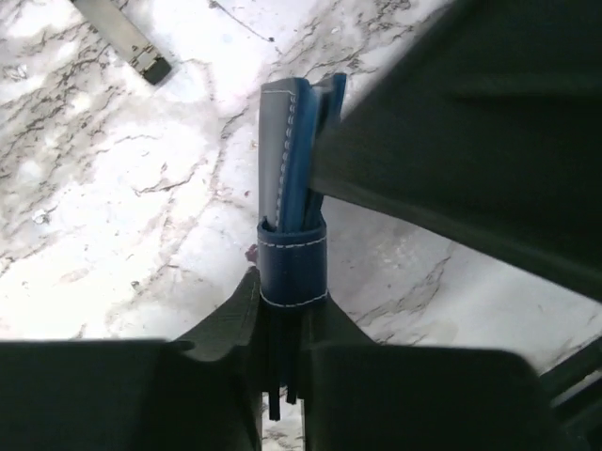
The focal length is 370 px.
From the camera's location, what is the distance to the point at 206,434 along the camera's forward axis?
5.1 cm

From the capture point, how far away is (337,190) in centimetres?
8.3

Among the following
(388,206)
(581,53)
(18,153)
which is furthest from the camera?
(18,153)

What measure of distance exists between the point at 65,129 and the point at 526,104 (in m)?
0.19

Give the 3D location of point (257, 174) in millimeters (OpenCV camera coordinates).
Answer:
(-23, -27, 179)

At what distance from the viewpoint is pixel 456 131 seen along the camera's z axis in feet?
0.19

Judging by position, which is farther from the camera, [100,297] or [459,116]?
[100,297]

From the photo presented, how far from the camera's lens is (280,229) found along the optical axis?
0.10 metres

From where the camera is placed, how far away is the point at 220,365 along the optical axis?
1.80 inches

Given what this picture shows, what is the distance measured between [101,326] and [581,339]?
0.815 feet

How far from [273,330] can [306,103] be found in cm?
6.1

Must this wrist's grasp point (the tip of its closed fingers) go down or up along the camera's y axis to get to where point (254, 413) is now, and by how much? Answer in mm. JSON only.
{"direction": "down", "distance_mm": 17}

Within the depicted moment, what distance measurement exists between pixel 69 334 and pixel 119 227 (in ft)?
0.20

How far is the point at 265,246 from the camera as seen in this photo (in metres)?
0.10

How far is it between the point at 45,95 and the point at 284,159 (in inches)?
5.89

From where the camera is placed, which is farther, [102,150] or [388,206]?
[102,150]

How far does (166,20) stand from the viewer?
17.2cm

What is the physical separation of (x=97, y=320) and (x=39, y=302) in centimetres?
3.0

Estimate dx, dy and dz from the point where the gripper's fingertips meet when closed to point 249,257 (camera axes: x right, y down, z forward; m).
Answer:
(-0.020, -0.005, 0.034)

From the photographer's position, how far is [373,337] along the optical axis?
0.618 feet

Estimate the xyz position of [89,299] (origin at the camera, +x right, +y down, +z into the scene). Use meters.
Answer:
(-0.107, 0.035, 0.182)

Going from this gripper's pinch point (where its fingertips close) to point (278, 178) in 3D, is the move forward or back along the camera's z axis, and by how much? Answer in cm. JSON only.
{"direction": "back", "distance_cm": 5.3}

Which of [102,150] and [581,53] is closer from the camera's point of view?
[581,53]

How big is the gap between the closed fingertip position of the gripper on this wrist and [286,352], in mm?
49

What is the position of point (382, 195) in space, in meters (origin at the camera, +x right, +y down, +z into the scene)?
(0.015, -0.007, 0.073)

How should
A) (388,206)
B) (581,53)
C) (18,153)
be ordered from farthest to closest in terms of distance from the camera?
(18,153), (388,206), (581,53)

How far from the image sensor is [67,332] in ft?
0.60
